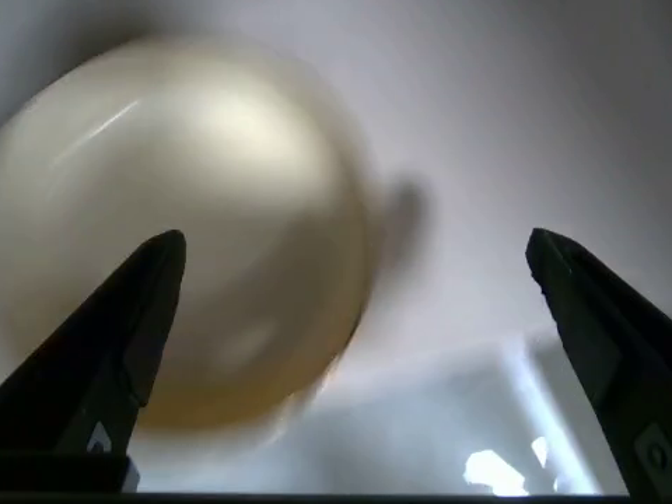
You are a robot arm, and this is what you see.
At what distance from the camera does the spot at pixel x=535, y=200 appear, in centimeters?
That's 18.6 cm.
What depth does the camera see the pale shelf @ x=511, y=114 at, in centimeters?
Somewhere near 18.6 cm.
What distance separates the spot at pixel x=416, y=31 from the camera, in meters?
I'd say 0.187 m.
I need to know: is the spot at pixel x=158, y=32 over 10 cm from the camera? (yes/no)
yes
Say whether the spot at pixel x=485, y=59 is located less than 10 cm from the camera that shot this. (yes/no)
no
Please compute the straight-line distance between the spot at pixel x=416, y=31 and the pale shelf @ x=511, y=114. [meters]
About 0.051 m apart.
